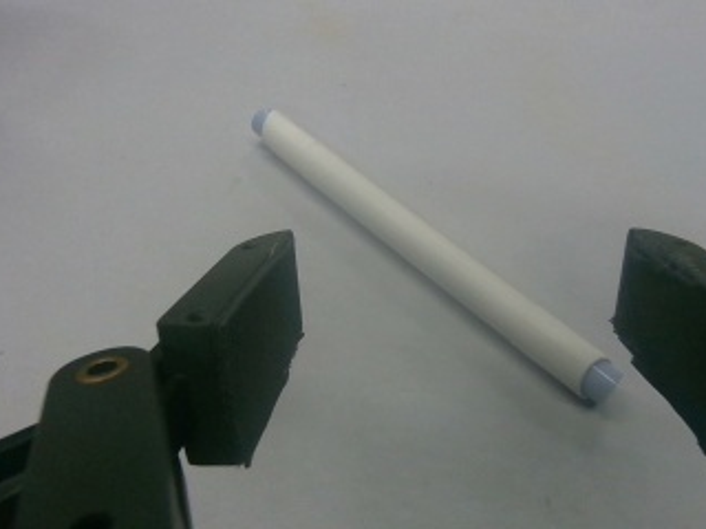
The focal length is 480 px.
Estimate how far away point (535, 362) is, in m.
0.133
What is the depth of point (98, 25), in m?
0.217
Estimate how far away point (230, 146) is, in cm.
17.7
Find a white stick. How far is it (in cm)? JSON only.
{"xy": [523, 325], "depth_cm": 13.0}
